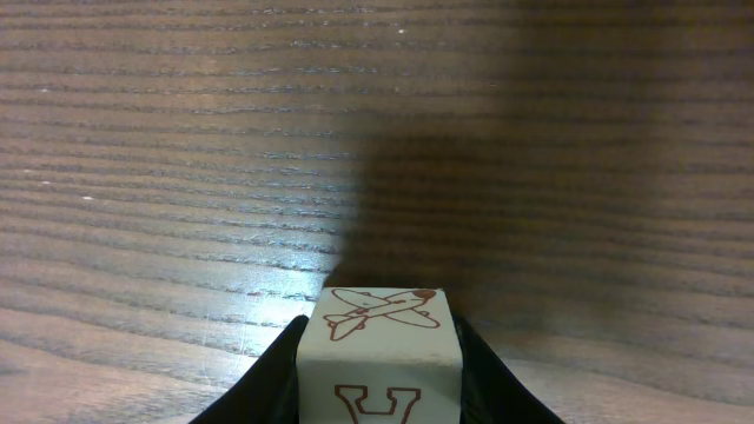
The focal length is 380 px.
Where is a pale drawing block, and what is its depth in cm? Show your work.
Location: (378, 357)
Opposite edges: (297, 356), (461, 356)
Span in the image = 461 - 297 = 164 px
True span ≈ 3.0 cm
Distance = focal length × true span / span in the image = 380 × 3.0 / 164 = 7.0 cm
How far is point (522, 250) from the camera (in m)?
0.096
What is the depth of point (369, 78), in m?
0.095
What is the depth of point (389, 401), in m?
0.071
